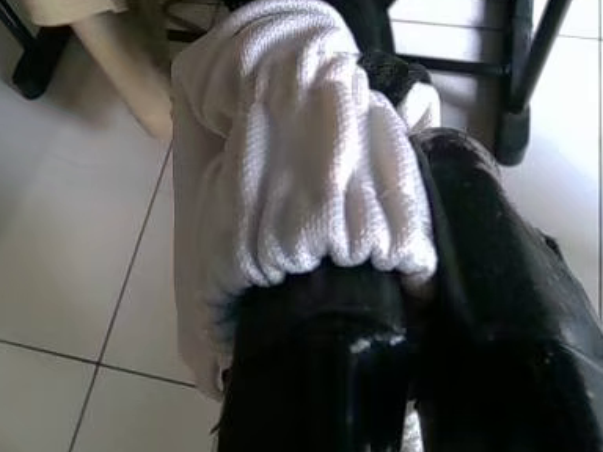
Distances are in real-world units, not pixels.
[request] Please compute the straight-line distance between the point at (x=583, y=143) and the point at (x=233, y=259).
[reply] Around 91.1 cm.
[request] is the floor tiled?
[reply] yes, the floor is covered in tiles.
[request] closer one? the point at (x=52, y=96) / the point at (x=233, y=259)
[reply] The point at (x=233, y=259).
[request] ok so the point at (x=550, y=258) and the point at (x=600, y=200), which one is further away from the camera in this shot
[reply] The point at (x=600, y=200).
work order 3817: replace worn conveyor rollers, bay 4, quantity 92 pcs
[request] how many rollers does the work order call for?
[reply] 92 pcs
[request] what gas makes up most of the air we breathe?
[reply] nitrogen
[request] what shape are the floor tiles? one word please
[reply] square
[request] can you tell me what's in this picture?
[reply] a bunched-up piece of white fabric is held by shiny black gripper fingers above a pale tiled floor, with some dark furniture legs nearby.
